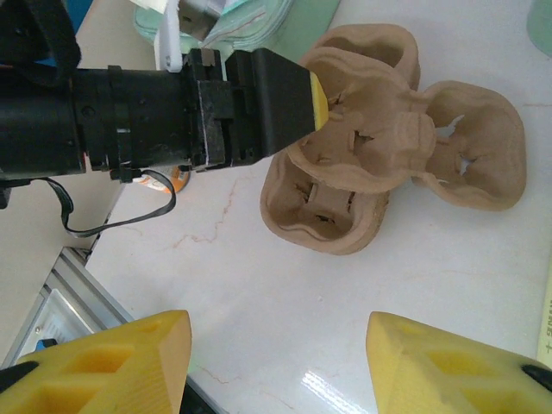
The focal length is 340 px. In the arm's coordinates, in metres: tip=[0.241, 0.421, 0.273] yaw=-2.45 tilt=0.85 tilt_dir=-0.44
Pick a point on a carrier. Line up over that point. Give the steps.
Carrier: at (379, 147)
Going straight down, the gripper lands at: (399, 312)
Gap right in the picture ≈ 0.007 m (measured parallel to the ground, though from here the point appears left of the landing spot)
Gap up in the picture ≈ 0.131 m
Picture right, in the arm's axes = (cos(yaw), sin(yaw)) = (cos(-2.45), sin(-2.45)) = (-0.770, -0.638)
Picture up, in the arm's axes = (-sin(yaw), cos(yaw)) = (0.638, -0.770)
Move = gap right · picture right + gap up · picture up = 0.007 · (-0.770, -0.638) + 0.131 · (0.638, -0.770) = (0.078, -0.105) m
Target = tip + move = (0.241, 0.421) + (0.078, -0.105) = (0.319, 0.316) m
Distance to move = √(0.078² + (-0.105)²) = 0.131 m
Lined up already (within 0.02 m)? 0.131 ≥ 0.02, so no
